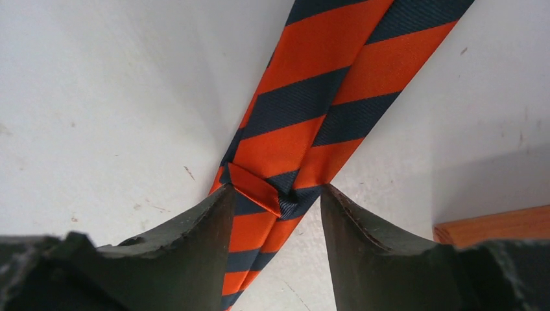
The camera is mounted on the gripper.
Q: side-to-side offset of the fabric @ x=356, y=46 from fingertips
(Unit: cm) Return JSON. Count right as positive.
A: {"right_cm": 3.4}
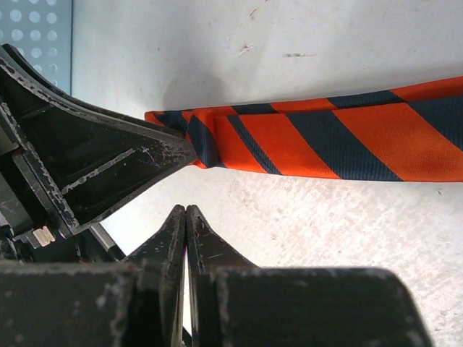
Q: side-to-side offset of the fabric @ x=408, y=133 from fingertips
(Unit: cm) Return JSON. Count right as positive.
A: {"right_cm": 9.6}
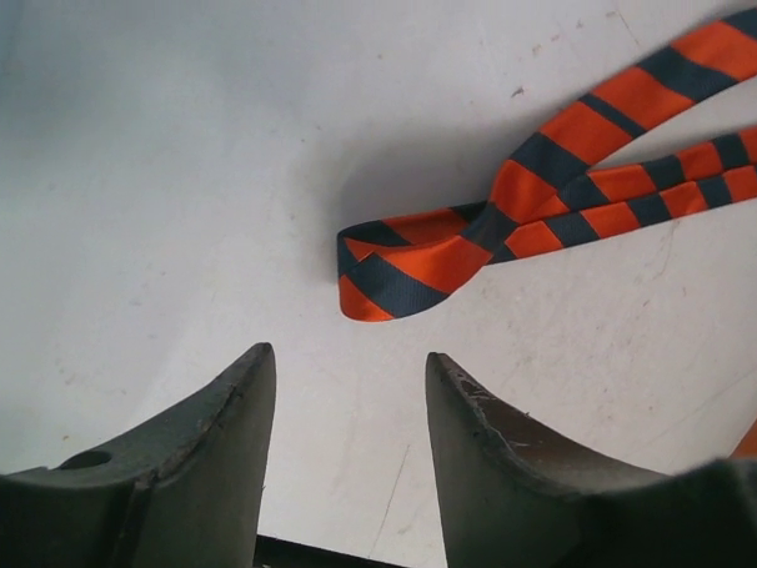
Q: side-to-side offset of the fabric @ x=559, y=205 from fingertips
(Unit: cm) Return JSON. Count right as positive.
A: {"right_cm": 10.8}
